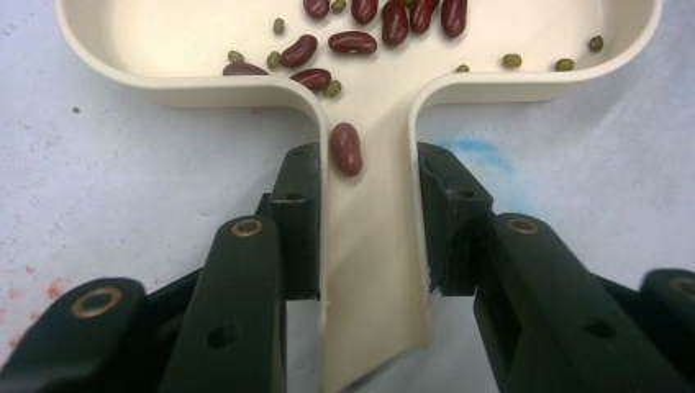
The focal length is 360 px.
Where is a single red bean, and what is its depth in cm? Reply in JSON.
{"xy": [346, 148], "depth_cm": 9.8}
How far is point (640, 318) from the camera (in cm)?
5.5
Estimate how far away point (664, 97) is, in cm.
12.0
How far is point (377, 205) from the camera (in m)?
0.101
